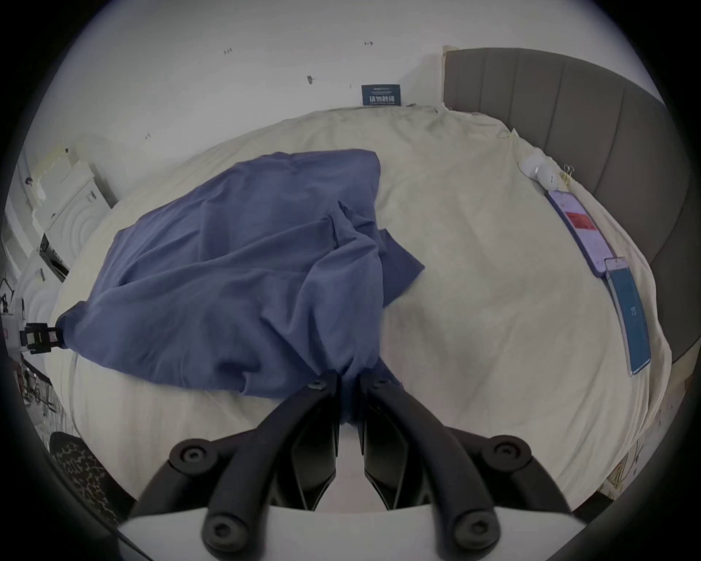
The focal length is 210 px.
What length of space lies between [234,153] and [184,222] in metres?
0.338

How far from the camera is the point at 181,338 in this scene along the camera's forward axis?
0.149 metres

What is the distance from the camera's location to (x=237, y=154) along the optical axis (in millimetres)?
435

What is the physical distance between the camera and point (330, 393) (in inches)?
3.08

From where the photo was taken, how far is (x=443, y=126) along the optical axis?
0.378 m

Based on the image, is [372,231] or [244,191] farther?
[244,191]

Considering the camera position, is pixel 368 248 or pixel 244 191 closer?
pixel 368 248

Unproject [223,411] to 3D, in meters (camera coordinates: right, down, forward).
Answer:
(-0.103, 0.105, 0.126)

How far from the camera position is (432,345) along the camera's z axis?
134 millimetres

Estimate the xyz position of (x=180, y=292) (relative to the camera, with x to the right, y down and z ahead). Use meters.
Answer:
(-0.182, 0.012, 0.173)

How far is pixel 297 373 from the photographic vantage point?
13.4 centimetres

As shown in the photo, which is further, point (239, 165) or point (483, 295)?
point (239, 165)

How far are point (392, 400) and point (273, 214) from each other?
0.217 meters

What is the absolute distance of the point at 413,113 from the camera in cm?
49.4

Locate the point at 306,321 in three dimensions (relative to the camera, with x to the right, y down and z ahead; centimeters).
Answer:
(-3.1, 2.8, 13.9)

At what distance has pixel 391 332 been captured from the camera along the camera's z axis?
0.467ft

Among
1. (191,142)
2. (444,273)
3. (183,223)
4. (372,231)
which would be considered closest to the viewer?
(444,273)

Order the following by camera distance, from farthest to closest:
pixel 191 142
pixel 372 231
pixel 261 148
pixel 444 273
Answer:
pixel 191 142 → pixel 261 148 → pixel 372 231 → pixel 444 273

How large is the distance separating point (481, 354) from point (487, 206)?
17.7cm

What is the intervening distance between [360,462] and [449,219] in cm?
22.7

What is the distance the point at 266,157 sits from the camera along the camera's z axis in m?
0.287

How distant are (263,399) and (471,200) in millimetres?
293

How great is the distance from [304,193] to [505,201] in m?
0.256
